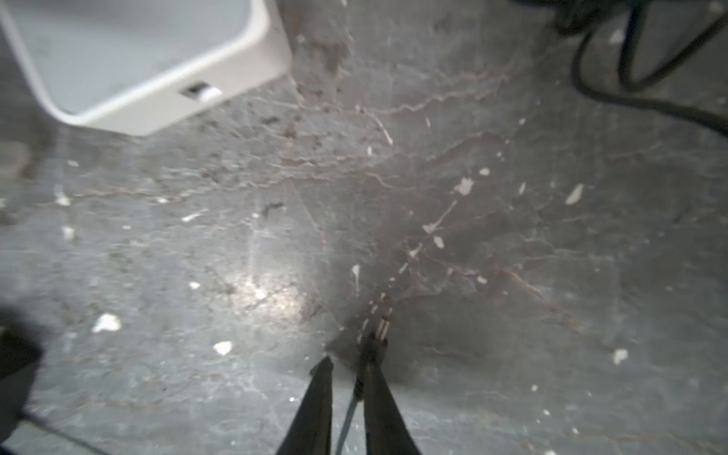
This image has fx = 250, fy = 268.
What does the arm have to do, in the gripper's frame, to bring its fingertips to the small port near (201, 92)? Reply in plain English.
Roughly 45 mm to the left, 87 mm up and 28 mm forward.
